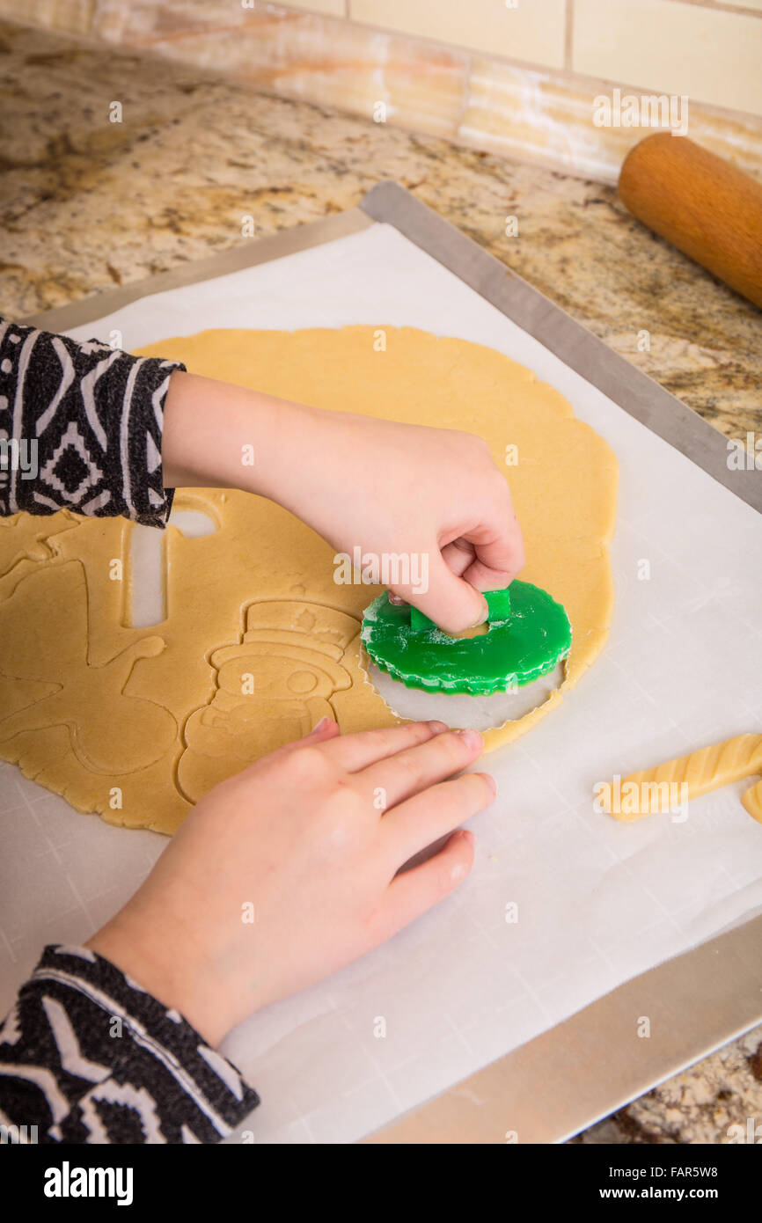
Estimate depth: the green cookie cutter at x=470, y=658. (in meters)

approx. 0.643 meters

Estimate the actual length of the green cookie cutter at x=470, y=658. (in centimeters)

approx. 8.0 centimeters

